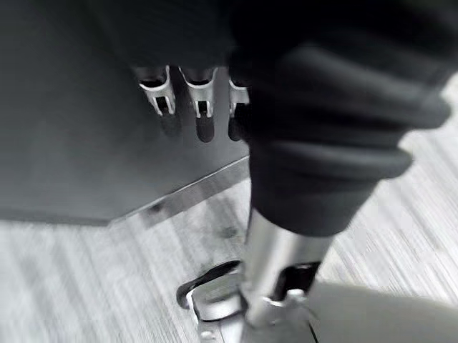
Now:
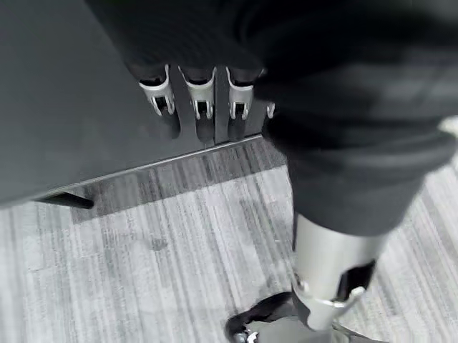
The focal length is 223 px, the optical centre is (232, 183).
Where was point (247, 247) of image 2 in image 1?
hidden
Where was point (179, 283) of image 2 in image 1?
hidden
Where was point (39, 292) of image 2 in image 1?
[129, 299]
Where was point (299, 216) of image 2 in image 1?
on the gripper
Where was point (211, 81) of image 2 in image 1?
on the gripper
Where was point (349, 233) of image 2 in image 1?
on the gripper
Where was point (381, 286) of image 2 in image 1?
[423, 227]
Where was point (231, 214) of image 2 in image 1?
hidden
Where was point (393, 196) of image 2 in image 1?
on the gripper
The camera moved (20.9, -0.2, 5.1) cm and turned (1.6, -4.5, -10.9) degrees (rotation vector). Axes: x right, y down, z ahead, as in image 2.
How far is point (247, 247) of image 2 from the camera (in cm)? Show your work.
Match in image 1: hidden, so can't triangulate
Estimated depth ≈ 58.3 cm
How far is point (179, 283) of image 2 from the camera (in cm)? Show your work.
Match in image 1: hidden, so can't triangulate
Estimated depth ≈ 56.7 cm
